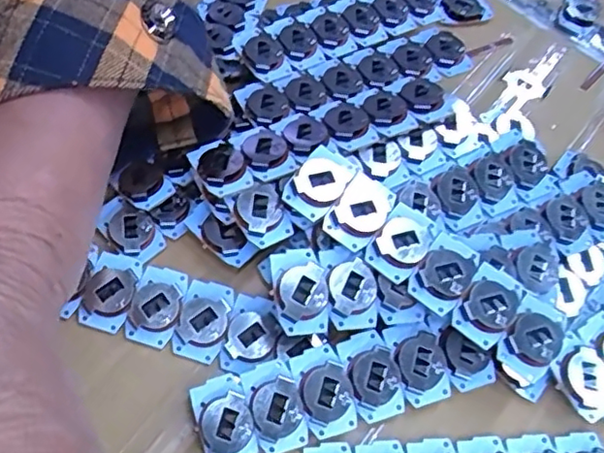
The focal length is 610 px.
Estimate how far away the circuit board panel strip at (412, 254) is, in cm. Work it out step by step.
Opposite edges: (270, 272), (590, 272)
Real span ≈ 11.3 cm
Span in pixels = 590 − 270 = 320 px
Distance = focal length × real span ÷ span in pixels = 610 × 11.3 ÷ 320 = 21.5 cm
